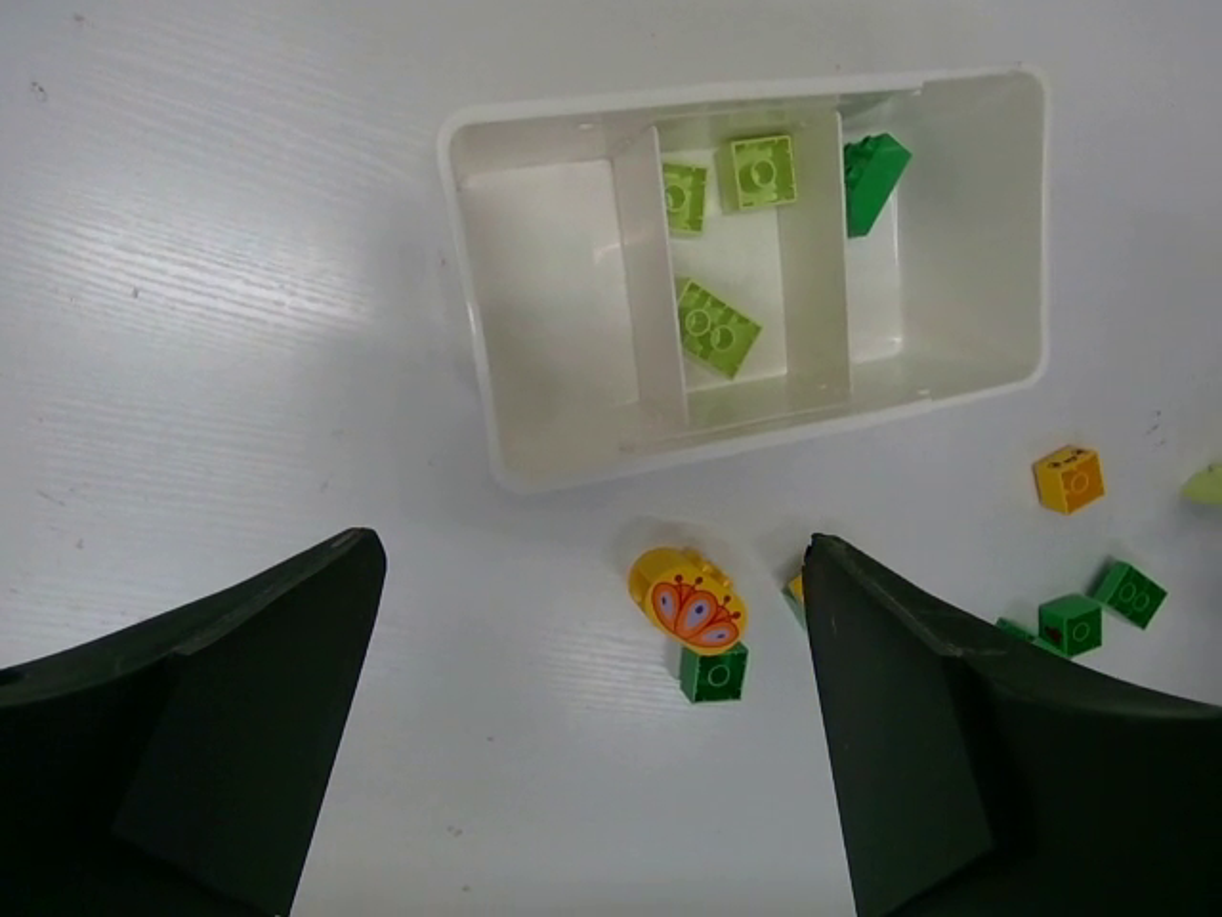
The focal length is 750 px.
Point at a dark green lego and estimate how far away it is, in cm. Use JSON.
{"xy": [1072, 621], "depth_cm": 49.1}
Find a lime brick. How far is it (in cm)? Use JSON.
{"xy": [757, 176], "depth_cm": 36.9}
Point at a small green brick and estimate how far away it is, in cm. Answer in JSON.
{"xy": [711, 679], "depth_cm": 42.5}
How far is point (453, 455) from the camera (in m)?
0.377
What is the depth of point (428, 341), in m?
0.362
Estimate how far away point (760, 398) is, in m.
0.388
